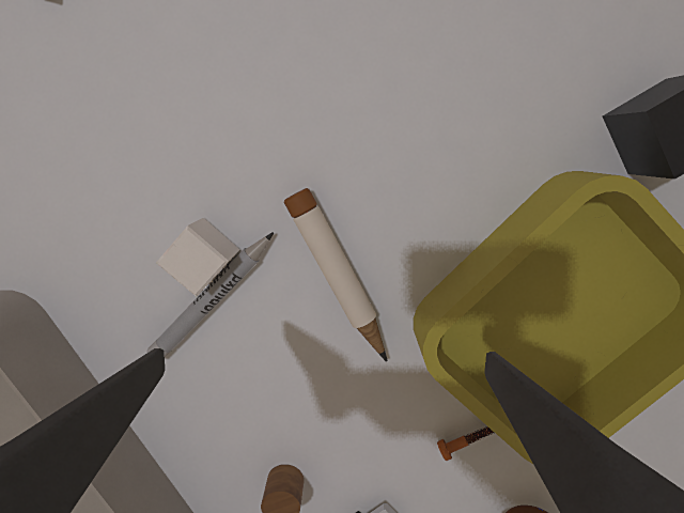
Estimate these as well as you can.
[request] Quick one: lateral offset from the jaws to the block at column 651, row 130?
a. left 13.7 cm
b. right 13.7 cm
[reply] b.
[request] How far left/right must the TCP travel to sit in line with the cube at column 198, row 255?
a. left 6.2 cm
b. right 6.2 cm
[reply] a.
[request] What would it take, sideways and vertically, for the arm to point at the marker at column 335, row 266?
[reply] right 0.2 cm, up 1.1 cm
[request] How much do I need to move up or down, in my own frame, to center the gripper on the cylinder?
a. up 11.8 cm
b. down 11.8 cm
[reply] b.
